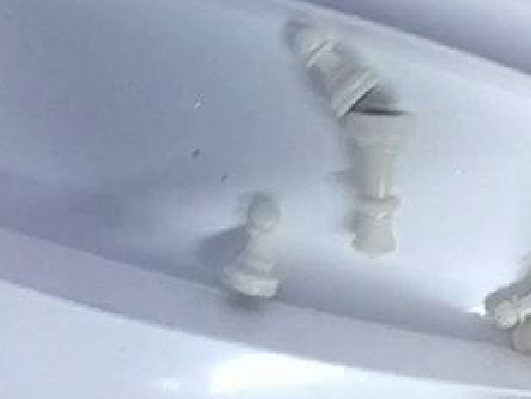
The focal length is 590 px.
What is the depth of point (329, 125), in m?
0.161
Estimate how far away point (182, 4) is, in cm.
15.0
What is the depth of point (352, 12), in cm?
15.7
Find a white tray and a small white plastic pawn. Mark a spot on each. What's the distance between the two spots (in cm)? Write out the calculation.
White tray: pixel (45, 124), depth ≈ 15.1 cm
Small white plastic pawn: pixel (346, 77), depth ≈ 15.1 cm
Gap in the image plane ≈ 8.5 cm
Depth gap = 15.1 - 15.1 = 0.0 cm
Total distance = √(gap in the image plane² + depth gap²) = √(8.5² + 0.0²) = 8.5 cm
